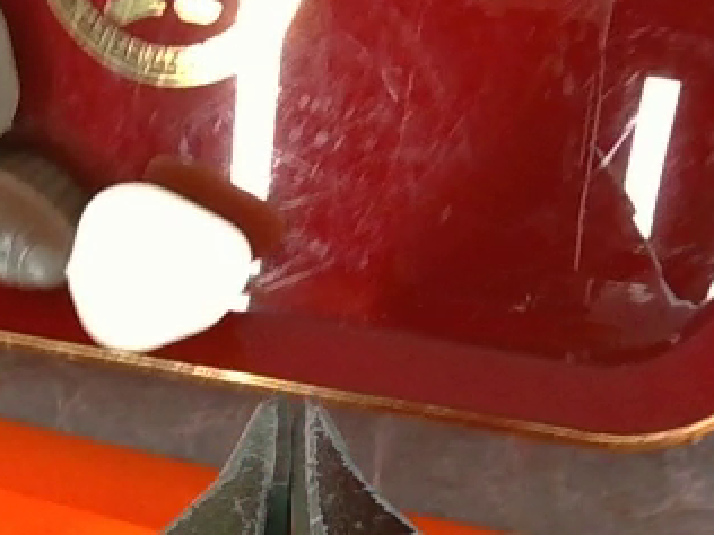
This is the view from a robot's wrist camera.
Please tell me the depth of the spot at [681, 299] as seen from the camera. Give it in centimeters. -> 17.1 cm
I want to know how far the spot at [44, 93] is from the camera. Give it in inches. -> 7.0 in
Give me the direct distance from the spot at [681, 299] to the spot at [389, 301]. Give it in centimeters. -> 5.6 cm
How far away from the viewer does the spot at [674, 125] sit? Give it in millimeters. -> 160 mm
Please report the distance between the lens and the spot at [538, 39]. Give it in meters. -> 0.159 m
